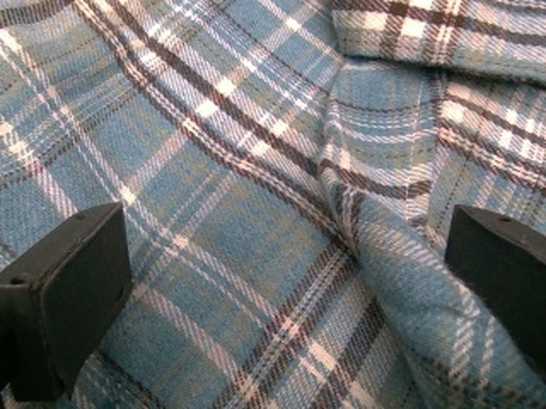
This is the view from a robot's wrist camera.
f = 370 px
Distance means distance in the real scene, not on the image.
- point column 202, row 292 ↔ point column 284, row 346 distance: 2.3 centimetres
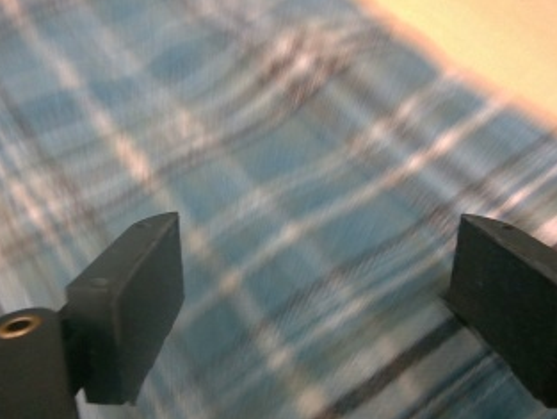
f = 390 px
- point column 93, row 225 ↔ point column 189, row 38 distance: 11.7 centimetres
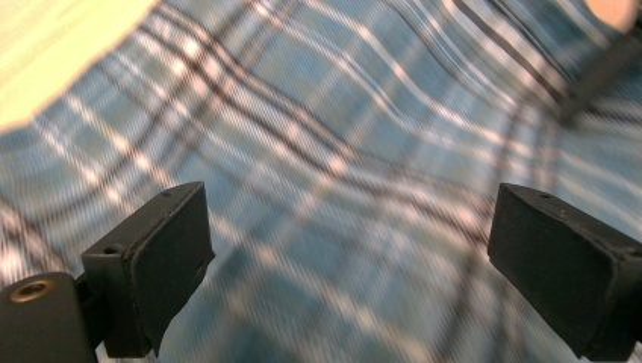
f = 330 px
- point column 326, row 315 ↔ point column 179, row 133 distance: 9.0 centimetres
